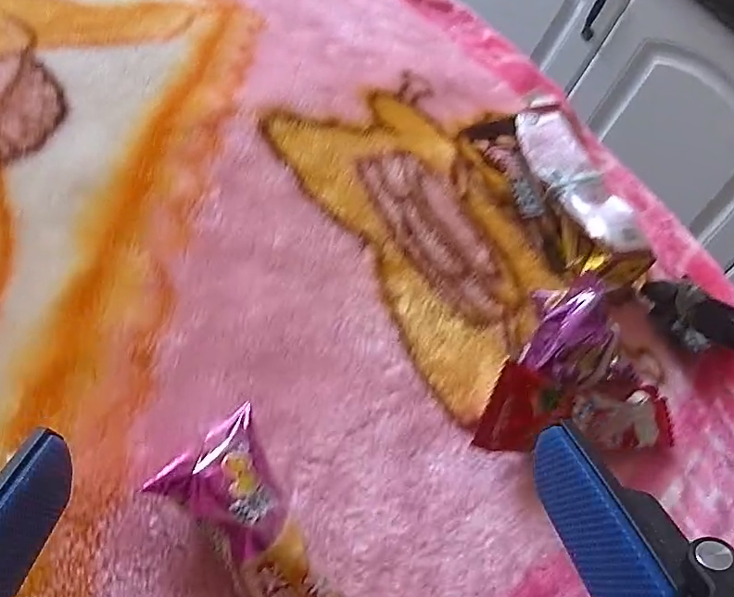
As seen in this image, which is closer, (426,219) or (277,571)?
(277,571)

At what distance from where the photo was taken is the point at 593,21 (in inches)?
31.89

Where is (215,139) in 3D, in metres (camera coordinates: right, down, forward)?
(-0.062, -0.066, 0.224)

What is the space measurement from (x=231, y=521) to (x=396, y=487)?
0.06m

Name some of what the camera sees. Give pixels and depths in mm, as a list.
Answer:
- long pink-and-yellow wrapper (286, 582): 115 mm
- purple wrapper (573, 331): 193 mm
- pink cartoon blanket (203, 264): 182 mm

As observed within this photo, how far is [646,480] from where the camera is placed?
0.21 meters

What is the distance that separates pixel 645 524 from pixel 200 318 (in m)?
0.13

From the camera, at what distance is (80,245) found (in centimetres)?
16.5

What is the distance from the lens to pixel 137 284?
0.17 meters

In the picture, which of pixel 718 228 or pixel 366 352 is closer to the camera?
pixel 366 352

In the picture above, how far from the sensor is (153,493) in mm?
121

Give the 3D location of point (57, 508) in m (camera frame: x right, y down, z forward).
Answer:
(-0.060, 0.043, 0.097)

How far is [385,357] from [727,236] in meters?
0.81

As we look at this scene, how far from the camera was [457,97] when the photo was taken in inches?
13.56

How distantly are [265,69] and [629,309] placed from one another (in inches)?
8.93

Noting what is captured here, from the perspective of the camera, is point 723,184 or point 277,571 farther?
point 723,184

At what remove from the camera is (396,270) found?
220 millimetres

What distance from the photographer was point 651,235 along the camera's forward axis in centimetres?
34.9
